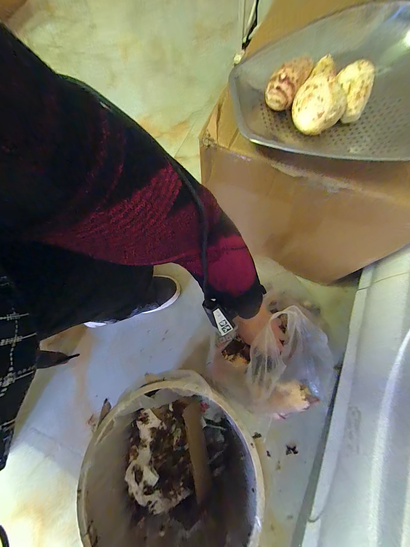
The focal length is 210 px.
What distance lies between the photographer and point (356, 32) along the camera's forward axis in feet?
1.081

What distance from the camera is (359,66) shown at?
11.79 inches

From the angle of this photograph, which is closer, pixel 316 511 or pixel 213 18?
pixel 316 511

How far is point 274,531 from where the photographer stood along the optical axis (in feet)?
1.526

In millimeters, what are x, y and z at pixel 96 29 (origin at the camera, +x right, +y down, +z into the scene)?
(-539, -1212, 1041)

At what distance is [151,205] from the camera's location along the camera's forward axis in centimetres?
15.2

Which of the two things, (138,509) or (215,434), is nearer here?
(138,509)

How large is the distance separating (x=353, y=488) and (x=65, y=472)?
1.989 ft

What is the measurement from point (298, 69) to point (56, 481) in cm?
95.5

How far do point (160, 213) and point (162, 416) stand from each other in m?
0.409

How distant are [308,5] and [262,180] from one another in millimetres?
566

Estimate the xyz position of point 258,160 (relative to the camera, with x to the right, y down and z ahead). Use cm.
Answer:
(8.4, -17.5, 32.7)

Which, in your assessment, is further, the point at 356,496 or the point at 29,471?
the point at 29,471

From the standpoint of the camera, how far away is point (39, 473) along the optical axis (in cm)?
50.4

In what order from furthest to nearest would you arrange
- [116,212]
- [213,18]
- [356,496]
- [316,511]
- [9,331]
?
[213,18], [316,511], [356,496], [9,331], [116,212]

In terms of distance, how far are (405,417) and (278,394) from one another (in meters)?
0.192

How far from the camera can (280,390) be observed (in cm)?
42.6

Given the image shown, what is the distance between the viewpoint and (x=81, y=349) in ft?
1.892

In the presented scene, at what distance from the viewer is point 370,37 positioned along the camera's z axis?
32.5 cm

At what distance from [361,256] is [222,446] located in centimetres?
46.8

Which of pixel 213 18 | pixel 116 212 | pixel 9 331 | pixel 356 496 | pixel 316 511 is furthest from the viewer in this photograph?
pixel 213 18

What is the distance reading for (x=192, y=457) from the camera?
382 millimetres

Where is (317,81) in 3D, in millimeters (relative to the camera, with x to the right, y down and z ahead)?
(151, -258, 282)
